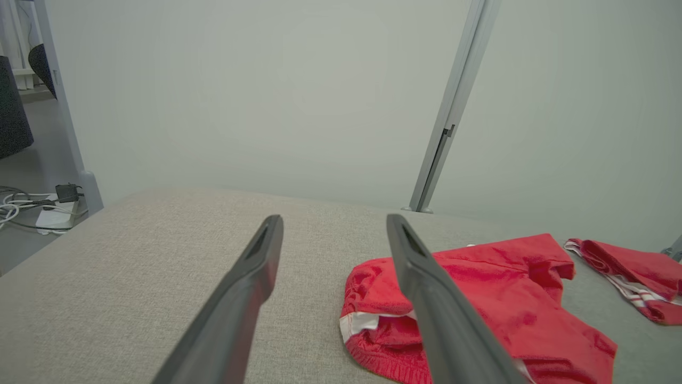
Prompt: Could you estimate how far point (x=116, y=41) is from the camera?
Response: Somewhere near 0.576 m.

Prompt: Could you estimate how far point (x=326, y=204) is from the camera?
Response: Somewhere near 0.488 m.

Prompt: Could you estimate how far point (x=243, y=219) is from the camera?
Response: Somewhere near 0.388 m.

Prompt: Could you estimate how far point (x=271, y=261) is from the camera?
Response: Somewhere near 0.083 m.

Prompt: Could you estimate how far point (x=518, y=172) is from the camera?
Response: Somewhere near 0.775 m.

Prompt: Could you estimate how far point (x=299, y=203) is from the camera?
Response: Somewhere near 0.474 m.

